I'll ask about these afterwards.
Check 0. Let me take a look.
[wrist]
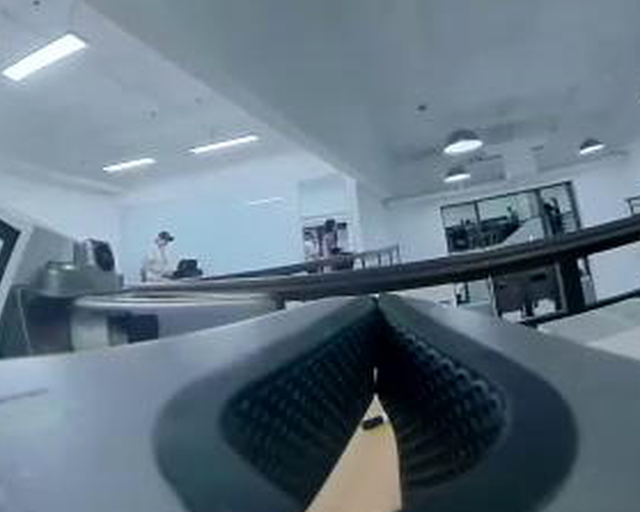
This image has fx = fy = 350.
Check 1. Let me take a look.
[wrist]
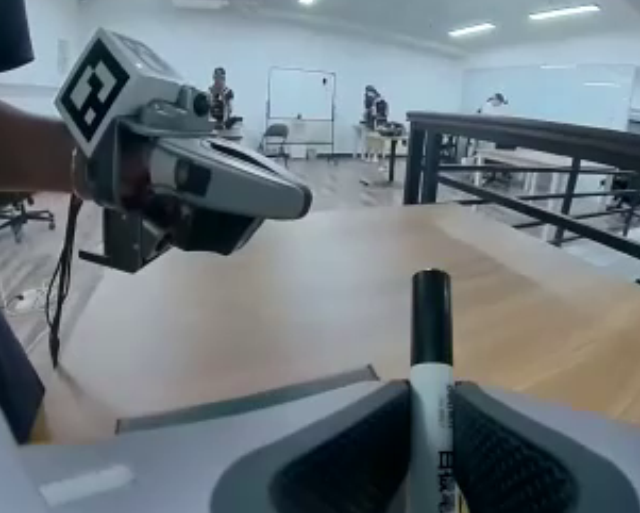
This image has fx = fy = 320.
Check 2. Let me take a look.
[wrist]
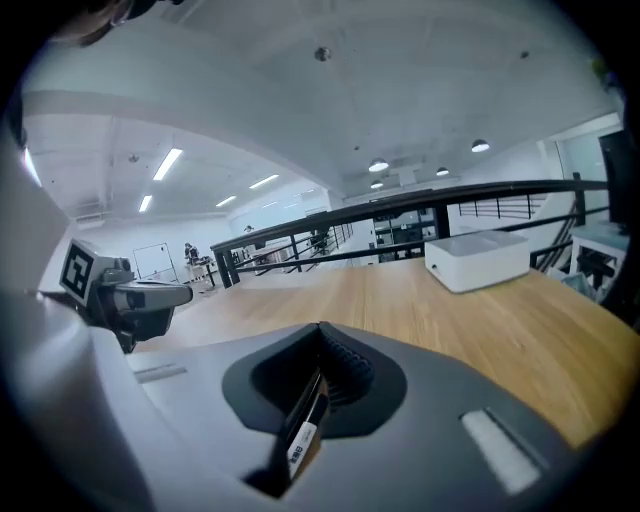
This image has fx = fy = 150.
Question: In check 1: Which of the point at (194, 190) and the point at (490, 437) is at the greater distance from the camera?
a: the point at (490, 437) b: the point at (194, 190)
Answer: b: the point at (194, 190)

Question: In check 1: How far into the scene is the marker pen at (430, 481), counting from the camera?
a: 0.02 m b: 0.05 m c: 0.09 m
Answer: c: 0.09 m

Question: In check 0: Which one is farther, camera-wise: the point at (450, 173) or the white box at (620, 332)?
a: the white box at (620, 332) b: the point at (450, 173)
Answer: b: the point at (450, 173)

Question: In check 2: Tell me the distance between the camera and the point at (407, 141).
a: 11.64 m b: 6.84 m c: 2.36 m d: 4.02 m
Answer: d: 4.02 m

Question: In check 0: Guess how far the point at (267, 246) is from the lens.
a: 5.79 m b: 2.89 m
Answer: a: 5.79 m

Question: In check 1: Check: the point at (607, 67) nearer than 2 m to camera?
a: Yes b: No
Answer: b: No

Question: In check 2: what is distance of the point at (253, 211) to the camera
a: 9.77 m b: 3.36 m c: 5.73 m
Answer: c: 5.73 m

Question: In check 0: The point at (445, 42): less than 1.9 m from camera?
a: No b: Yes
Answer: a: No

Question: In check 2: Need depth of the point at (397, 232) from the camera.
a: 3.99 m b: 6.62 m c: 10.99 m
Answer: b: 6.62 m

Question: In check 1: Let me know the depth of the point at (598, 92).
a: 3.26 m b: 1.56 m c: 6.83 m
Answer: a: 3.26 m

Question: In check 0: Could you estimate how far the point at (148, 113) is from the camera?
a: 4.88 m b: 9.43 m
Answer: a: 4.88 m

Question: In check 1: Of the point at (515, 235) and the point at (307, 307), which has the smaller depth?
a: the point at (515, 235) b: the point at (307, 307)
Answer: b: the point at (307, 307)

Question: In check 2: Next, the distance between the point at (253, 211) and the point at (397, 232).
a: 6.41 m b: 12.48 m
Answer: a: 6.41 m

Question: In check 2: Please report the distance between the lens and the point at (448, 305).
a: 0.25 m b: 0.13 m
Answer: a: 0.25 m

